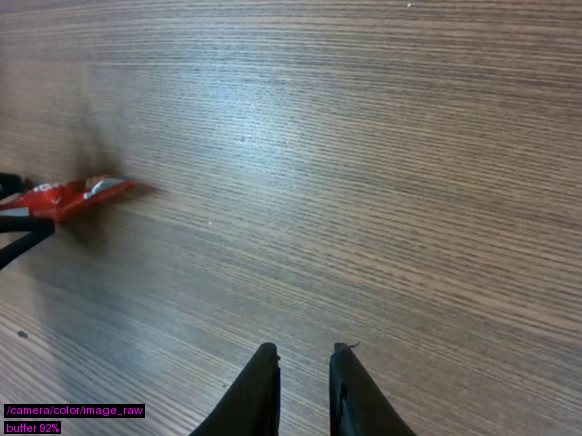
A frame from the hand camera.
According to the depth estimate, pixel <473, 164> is 19 centimetres from the camera.
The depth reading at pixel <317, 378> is 23 centimetres.
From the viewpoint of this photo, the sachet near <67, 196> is 29 centimetres away.
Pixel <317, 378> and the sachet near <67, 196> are 22 centimetres apart.
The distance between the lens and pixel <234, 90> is 25 centimetres.
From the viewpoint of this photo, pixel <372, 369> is 22 centimetres away.
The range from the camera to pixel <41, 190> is 30 centimetres.
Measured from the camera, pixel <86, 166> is 31 centimetres away.
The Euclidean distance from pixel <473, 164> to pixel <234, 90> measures 15 centimetres.
